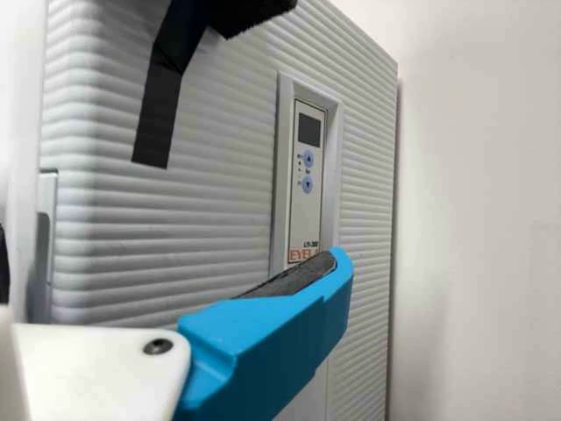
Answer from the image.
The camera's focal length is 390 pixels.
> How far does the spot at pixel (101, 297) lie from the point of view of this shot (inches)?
6.1 in
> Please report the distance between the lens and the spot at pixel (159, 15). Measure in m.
0.170 m
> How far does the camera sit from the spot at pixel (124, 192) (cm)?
15.9 cm
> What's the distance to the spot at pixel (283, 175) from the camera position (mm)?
229 mm
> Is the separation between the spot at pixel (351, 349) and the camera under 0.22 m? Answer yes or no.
No
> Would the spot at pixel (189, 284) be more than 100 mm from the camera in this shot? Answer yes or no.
Yes
